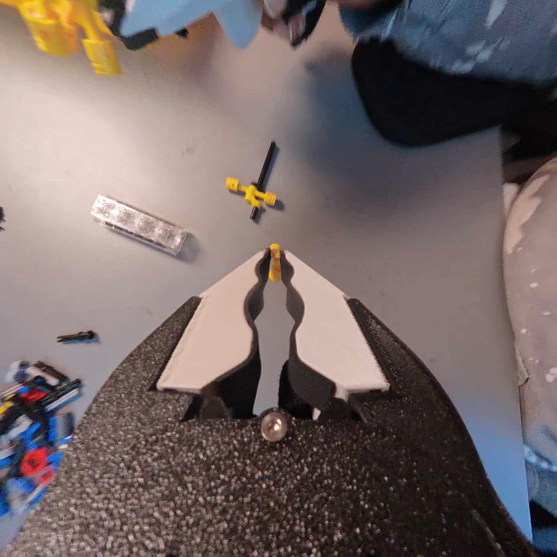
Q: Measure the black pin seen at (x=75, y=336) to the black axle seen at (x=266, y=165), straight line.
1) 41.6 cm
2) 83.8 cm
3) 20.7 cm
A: 3
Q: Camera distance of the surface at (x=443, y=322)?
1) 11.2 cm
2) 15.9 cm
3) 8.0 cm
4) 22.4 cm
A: 4
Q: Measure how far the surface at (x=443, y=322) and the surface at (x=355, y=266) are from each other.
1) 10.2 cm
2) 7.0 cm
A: 1
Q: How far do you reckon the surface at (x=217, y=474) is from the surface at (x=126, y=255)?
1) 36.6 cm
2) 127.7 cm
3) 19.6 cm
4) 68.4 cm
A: 3
